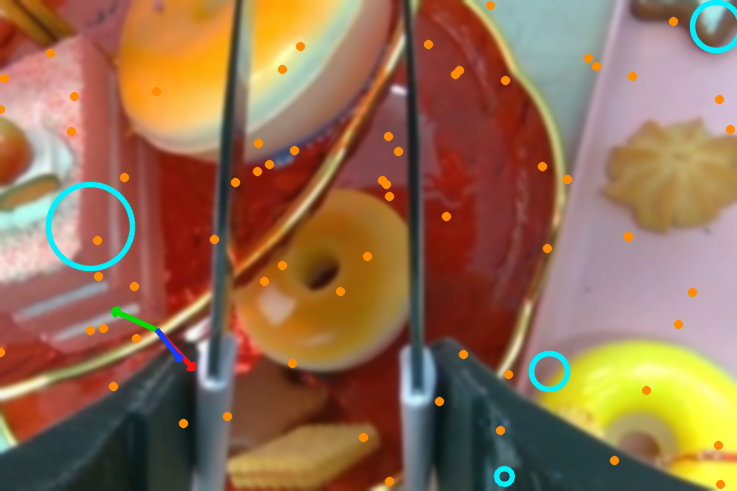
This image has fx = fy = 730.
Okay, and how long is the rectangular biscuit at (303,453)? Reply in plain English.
I'd guess 2 in.
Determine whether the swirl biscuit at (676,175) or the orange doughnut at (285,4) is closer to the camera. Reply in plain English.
The orange doughnut is closer to the camera.
